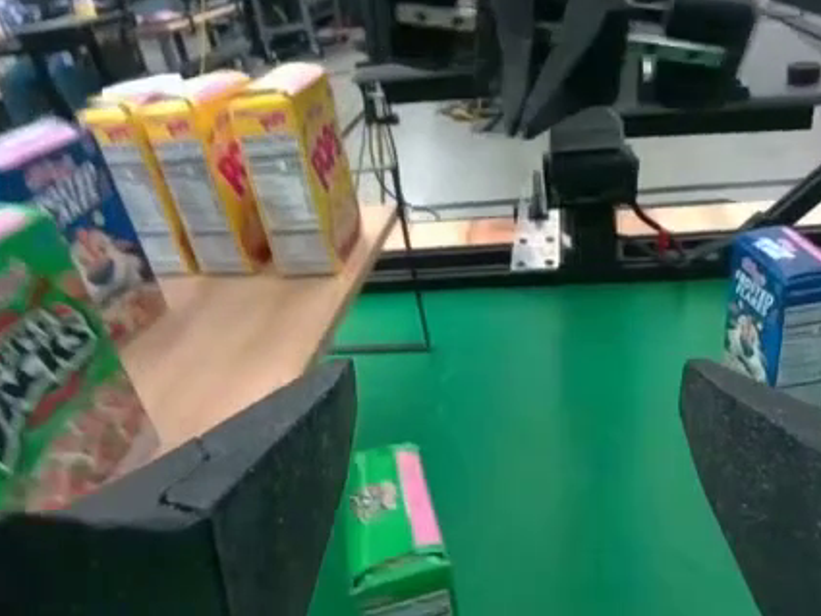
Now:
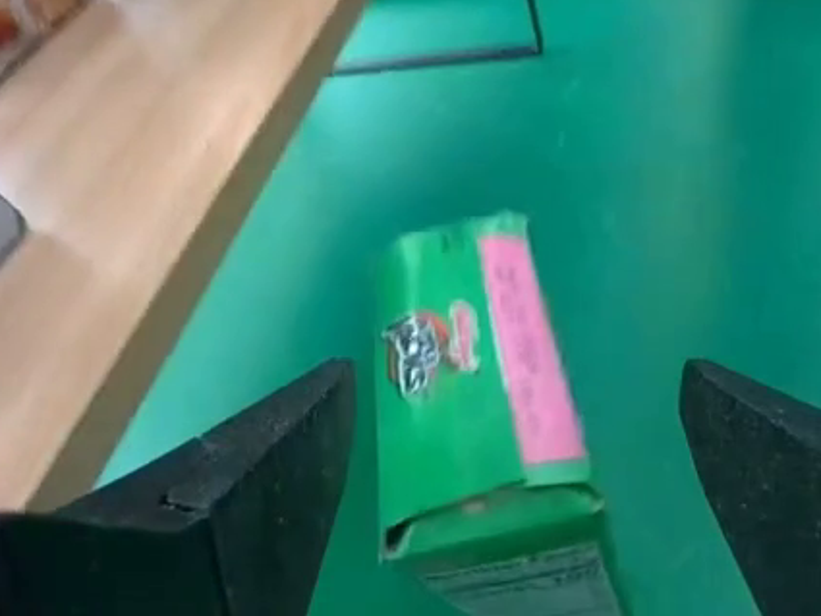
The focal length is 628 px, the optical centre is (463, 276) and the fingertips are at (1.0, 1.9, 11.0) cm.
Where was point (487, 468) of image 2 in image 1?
[397, 546]
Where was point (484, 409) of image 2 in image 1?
[397, 523]
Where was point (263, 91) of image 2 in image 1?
[289, 376]
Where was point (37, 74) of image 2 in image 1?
[135, 357]
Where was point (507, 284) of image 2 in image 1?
[408, 473]
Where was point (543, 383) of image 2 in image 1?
[424, 512]
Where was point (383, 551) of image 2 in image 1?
[352, 588]
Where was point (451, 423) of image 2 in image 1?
[381, 530]
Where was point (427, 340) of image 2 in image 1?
[372, 497]
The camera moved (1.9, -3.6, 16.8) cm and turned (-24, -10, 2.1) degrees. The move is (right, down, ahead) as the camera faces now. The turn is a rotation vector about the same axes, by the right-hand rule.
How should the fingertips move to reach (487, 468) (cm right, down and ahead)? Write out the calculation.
Match in image 1: (397, 546)
Lens distortion: small
Without the rotation = (397, 546) rotated by (24, 10, -2.1) degrees = (514, 267)
Disparity in y = 267 - 468 = -201 px
Pixels from centre = 267 - 276 = -9 px
Depth = (focal length × move down - pixels from centre × move ahead) / disparity = (628 × (-3.6) - (-9) × 16.8) / (-201) = (-2260.8 - (-151.2)) / (-201) = -2109.6 / (-201) = 10.5 cm
Right of the camera = (x - centre x) × depth / focal length = (487 - 463) × 10.5 / 628 = 0.4 cm
Down from the camera = (y - centre y) × depth / focal length = (468 - 276) × 10.5 / 628 = 3.2 cm
From the fingertips = (right, down, depth) - fingertips = (0.4, 3.2, 10.5) - (1.0, 1.9, 11.0) = (-0.6, 1.3, -0.5) cm
Would the fingertips close on that exact spot? maybe
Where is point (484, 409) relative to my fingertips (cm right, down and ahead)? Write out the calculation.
Match in image 1: (397, 523)
Lens distortion: small
Without the rotation = (397, 523) rotated by (24, 10, -2.1) degrees = (513, 248)
Disparity in y = 248 - 409 = -161 px
Pixels from centre = 248 - 276 = -28 px
Depth = (focal length × move down - pixels from centre × move ahead) / disparity = (628 × (-3.6) - (-28) × 16.8) / (-161) = (-2260.8 - (-470.4)) / (-161) = -1790.4 / (-161) = 11.1 cm
Right of the camera = (x - centre x) × depth / focal length = (484 - 463) × 11.1 / 628 = 0.4 cm
Down from the camera = (y - centre y) × depth / focal length = (409 - 276) × 11.1 / 628 = 2.4 cm
From the fingertips = (right, down, depth) - fingertips = (0.4, 2.4, 11.1) - (1.0, 1.9, 11.0) = (-0.6, 0.5, 0.1) cm
Would the fingertips close on that exact spot? yes
